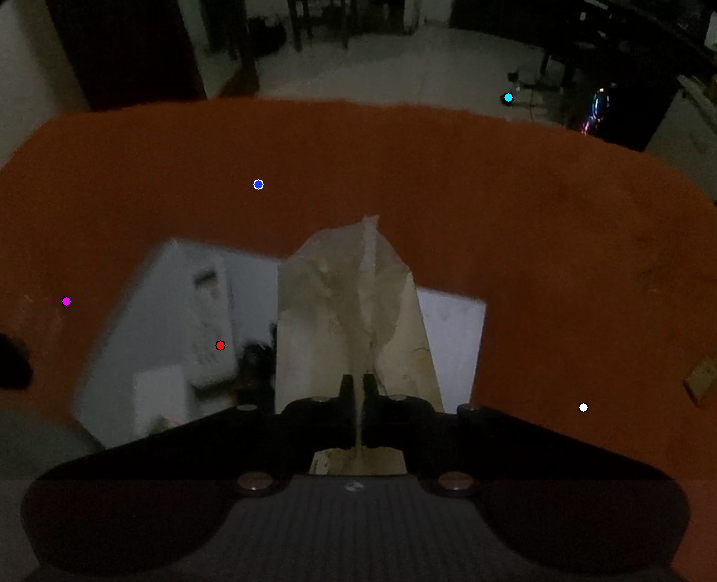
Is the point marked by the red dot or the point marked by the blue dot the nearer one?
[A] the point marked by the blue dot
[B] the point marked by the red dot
B
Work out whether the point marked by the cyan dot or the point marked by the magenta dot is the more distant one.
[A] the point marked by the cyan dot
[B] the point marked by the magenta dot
A
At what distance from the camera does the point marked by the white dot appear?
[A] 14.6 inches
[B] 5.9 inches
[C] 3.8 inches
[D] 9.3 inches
D
